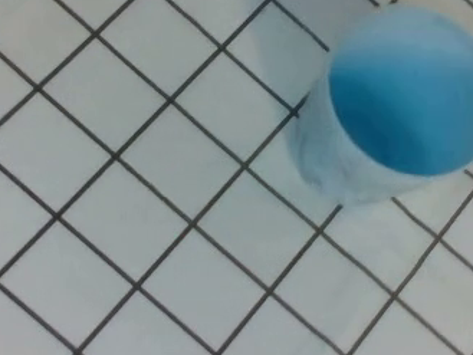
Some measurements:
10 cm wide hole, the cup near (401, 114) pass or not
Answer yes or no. yes
